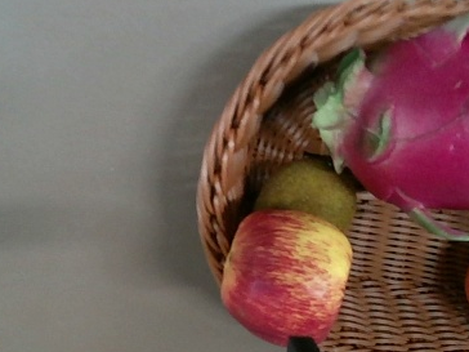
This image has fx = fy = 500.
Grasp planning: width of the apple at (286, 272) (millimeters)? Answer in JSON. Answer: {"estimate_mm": 61}
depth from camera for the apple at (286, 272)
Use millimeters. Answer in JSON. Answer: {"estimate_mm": 245}
